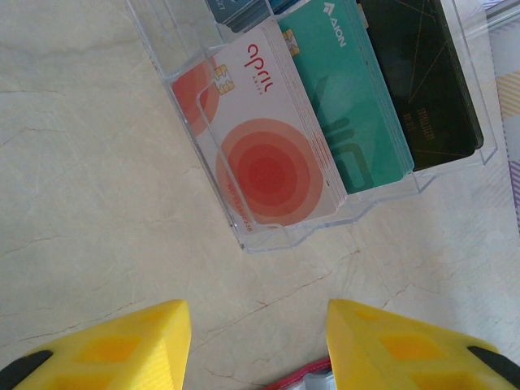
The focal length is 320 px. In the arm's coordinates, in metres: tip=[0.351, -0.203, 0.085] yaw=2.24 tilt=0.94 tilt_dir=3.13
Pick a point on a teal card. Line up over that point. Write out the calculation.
Teal card: at (326, 36)
Where the gripper would land: (161, 300)
Offset right in the picture ≈ 0.034 m
Offset up in the picture ≈ 0.109 m
Picture right, in the arm's axes = (cos(yaw), sin(yaw)) = (cos(2.24), sin(2.24)) = (-0.620, 0.784)
Picture up, in the arm's axes = (-sin(yaw), cos(yaw)) = (-0.784, -0.620)
Move = offset right · picture right + offset up · picture up = 0.034 · (-0.620, 0.784) + 0.109 · (-0.784, -0.620) = (-0.107, -0.041) m
New position = tip + move = (0.351, -0.203) + (-0.107, -0.041) = (0.244, -0.244) m
Distance to move = √((-0.107)² + (-0.041)²) = 0.115 m
Lined up before moving (within 0.02 m)? 0.115 ≥ 0.02, so no
